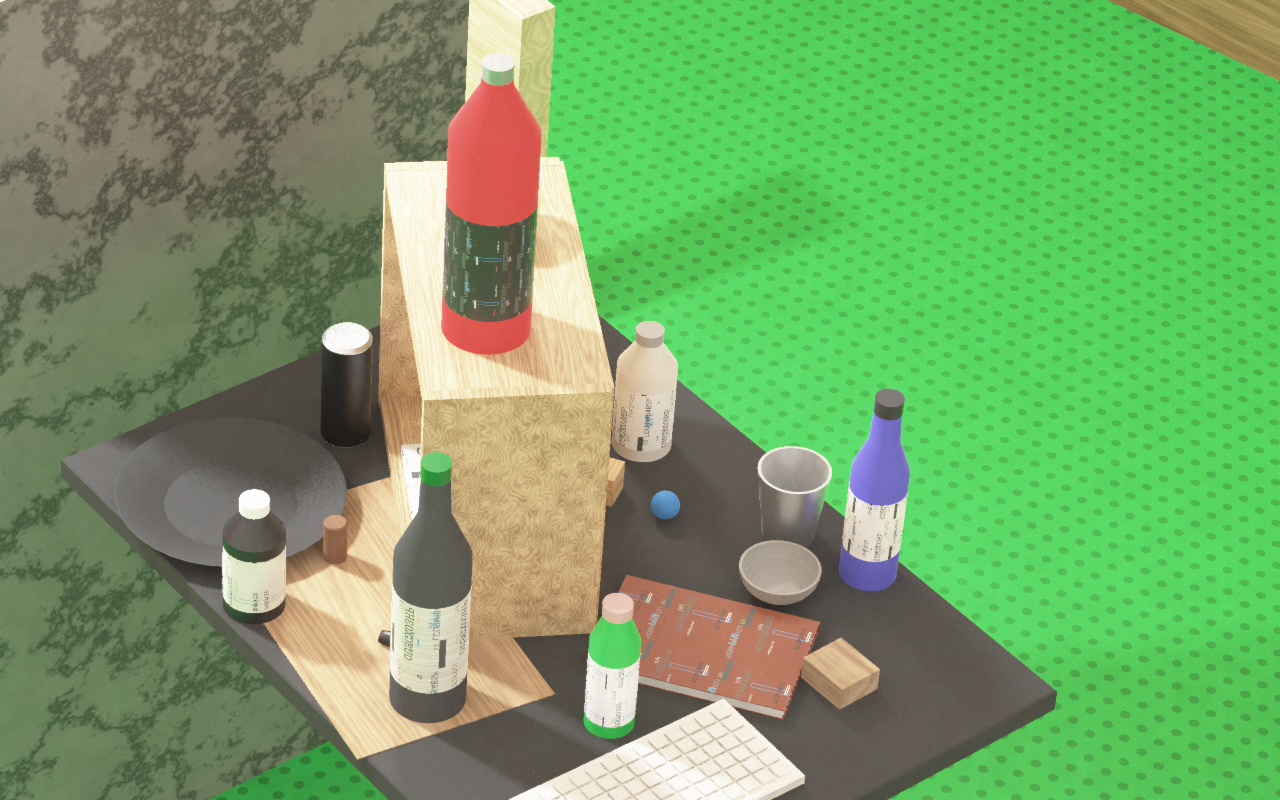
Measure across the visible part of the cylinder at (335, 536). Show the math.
Physical size: about 5.3 cm
Edge pixels: (335, 515), (335, 564)
Size in the image = 564 - 515 = 49 px
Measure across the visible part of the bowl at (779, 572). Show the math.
Physical size: about 8.3 cm
Edge pixels: (739, 572), (820, 572)
Size in the image = 820 - 739 = 81 px
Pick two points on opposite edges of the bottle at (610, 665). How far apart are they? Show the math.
Physical size: about 4.9 cm
Edge pixels: (587, 664), (638, 667)
Size in the image = sqrt((638 - 587)^2 + (667 - 664)^2) = 51 px
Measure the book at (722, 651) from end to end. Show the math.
Physical size: about 16.9 cm
Edge pixels: (638, 630), (800, 671)
Size in the image = sqrt((800 - 638)^2 + (671 - 630)^2) = 167 px
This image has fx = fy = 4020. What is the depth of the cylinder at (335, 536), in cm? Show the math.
Depth = focal length * physical size / size in the image = 4020 * 5.3 / 49 = 434.8 cm
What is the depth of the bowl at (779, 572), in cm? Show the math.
Depth = focal length * physical size / size in the image = 4020 * 8.3 / 81 = 411.9 cm
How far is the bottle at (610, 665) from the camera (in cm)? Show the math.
Depth = focal length * physical size / size in the image = 4020 * 4.9 / 51 = 386.2 cm
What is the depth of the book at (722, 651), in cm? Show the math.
Depth = focal length * physical size / size in the image = 4020 * 16.9 / 167 = 406.8 cm
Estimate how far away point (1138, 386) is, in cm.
569.1
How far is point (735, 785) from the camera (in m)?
3.875
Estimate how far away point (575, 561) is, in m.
3.992
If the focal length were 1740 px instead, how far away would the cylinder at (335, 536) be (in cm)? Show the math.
Depth = focal length * physical size / size in the image = 1740 * 5.3 / 49 = 188.2 cm
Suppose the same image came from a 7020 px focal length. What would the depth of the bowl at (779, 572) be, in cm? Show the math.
Depth = focal length * physical size / size in the image = 7020 * 8.3 / 81 = 719.3 cm
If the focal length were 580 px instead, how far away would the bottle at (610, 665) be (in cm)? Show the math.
Depth = focal length * physical size / size in the image = 580 * 4.9 / 51 = 55.7 cm
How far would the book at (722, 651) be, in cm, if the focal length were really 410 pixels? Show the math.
Depth = focal length * physical size / size in the image = 410 * 16.9 / 167 = 41.5 cm
